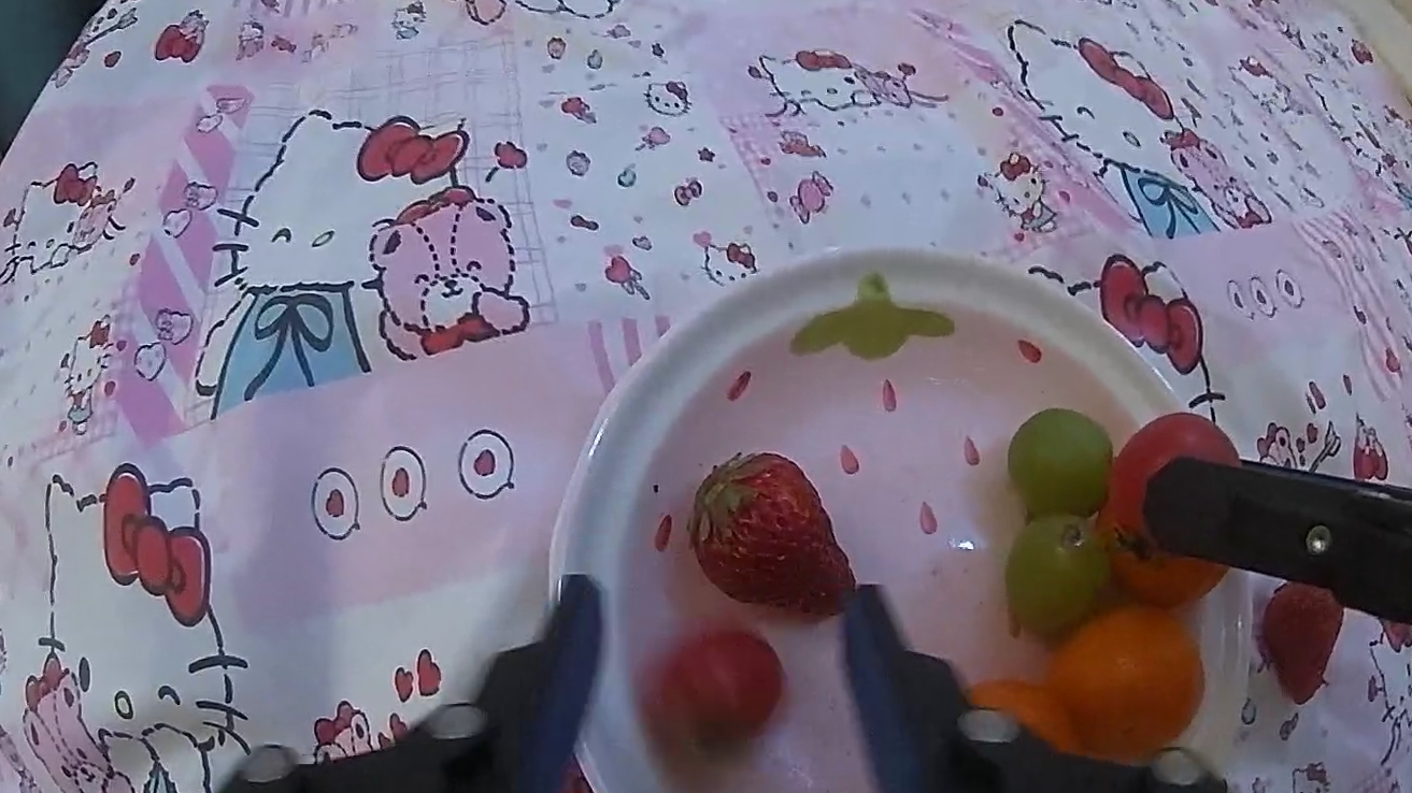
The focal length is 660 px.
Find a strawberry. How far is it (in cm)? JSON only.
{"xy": [770, 532], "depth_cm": 14.5}
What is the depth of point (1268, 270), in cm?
20.7
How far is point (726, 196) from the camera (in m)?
0.200
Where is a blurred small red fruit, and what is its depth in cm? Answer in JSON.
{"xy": [716, 688], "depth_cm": 13.5}
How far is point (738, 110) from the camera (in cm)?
22.1
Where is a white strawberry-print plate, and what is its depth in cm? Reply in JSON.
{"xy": [673, 376], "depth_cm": 16.5}
